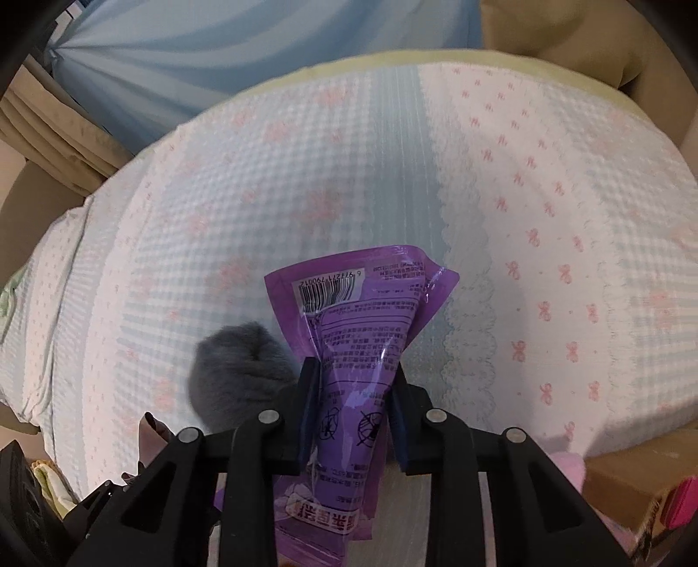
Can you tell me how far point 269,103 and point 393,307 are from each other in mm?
393

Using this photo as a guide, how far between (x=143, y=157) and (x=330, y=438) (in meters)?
0.736

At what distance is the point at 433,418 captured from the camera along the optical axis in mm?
76

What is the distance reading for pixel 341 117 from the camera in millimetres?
261

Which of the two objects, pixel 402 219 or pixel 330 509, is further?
pixel 402 219

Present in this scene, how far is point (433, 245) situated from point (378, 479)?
0.156 metres

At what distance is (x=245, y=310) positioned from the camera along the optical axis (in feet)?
0.717

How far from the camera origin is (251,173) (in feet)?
0.892

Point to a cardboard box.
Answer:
(627,489)

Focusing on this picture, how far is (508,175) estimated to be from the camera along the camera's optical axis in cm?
18.6

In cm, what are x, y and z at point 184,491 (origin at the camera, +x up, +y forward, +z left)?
(-4.8, 4.3, 4.0)

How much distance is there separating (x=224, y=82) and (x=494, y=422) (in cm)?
89.3

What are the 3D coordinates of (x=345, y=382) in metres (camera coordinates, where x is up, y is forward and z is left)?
(-0.034, 0.103, 0.002)

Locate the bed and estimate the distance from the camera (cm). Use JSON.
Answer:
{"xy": [523, 218], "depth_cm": 17.3}

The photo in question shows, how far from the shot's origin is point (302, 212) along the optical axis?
0.760ft

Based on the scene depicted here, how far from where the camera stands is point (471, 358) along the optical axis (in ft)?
0.526

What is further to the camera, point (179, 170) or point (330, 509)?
point (179, 170)

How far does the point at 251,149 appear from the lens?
0.288 m

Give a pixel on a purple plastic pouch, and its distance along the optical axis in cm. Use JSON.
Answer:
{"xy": [357, 323], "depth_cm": 11.4}

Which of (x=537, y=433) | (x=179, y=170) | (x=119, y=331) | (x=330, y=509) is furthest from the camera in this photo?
(x=179, y=170)
